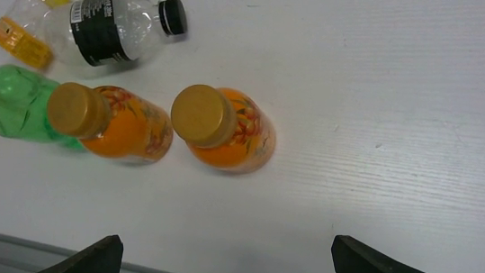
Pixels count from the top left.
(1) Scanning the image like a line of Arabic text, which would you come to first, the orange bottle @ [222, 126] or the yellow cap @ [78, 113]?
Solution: the orange bottle
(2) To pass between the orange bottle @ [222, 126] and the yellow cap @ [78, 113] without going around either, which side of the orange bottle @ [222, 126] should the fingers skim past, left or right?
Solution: left
